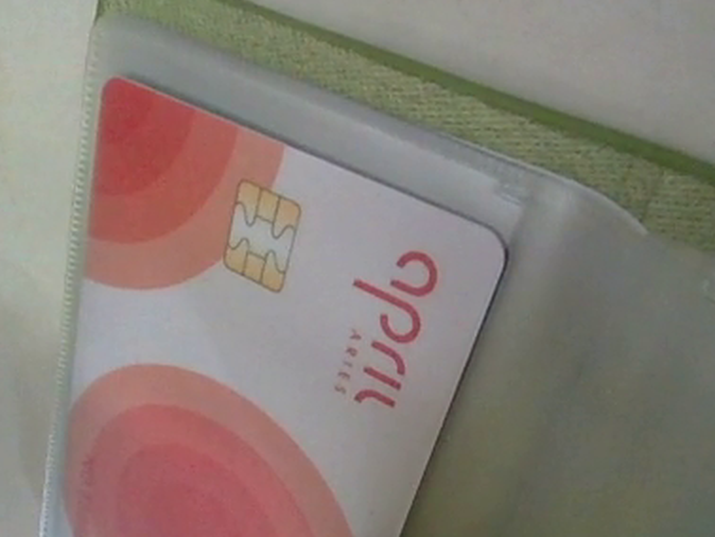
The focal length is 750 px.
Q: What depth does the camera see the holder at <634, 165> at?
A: Maybe 7.3 cm.
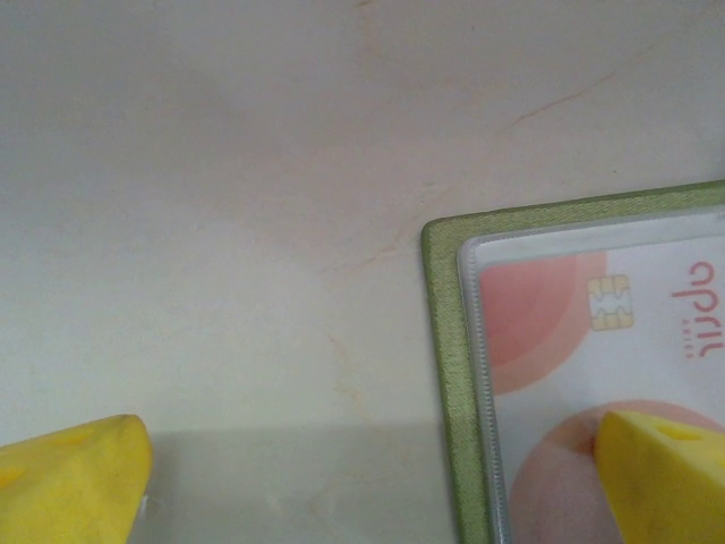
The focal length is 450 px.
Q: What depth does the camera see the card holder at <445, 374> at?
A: Maybe 10.2 cm.
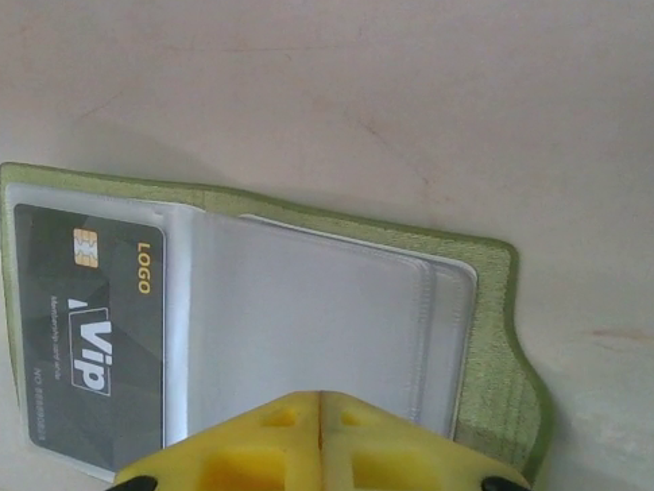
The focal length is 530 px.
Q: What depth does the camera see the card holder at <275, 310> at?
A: Maybe 14.7 cm.
